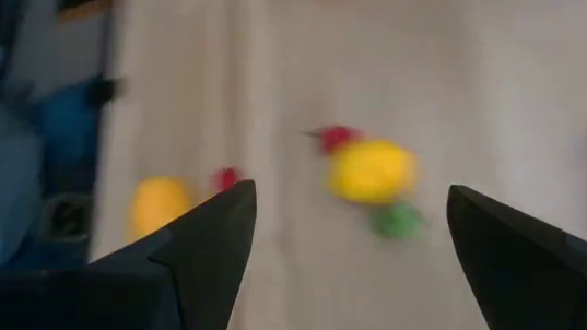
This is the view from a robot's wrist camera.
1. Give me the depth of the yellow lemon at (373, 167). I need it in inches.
About 10.7 inches.
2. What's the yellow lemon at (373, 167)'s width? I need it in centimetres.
Just about 6.4 centimetres.
